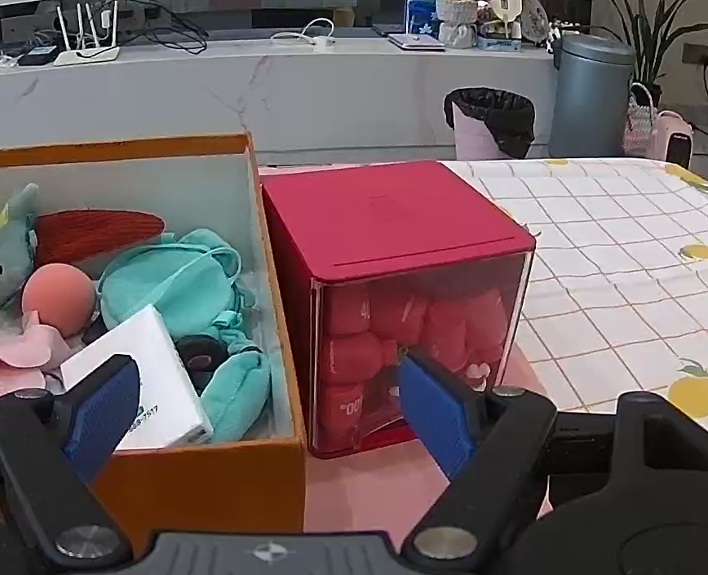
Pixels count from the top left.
How much distance lies between the spot at (256, 182) and the spot at (373, 373), point to point (meters)?
0.125
Need depth of the spot at (121, 19) from the camera. In meters, please.
1.696
How far does the spot at (489, 134) sit from the spot at (121, 19) (meters)?
1.189
Say the depth of the spot at (318, 413). In meters, please.
0.306
